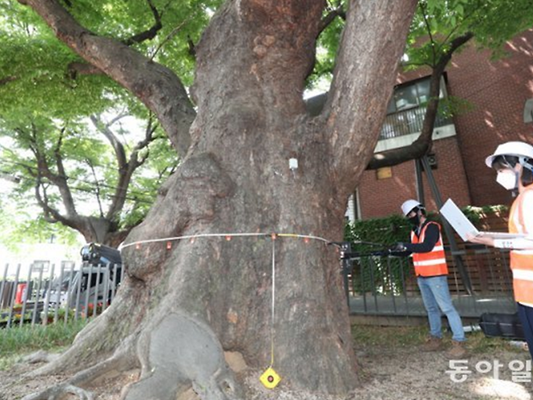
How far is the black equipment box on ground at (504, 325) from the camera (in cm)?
295.5
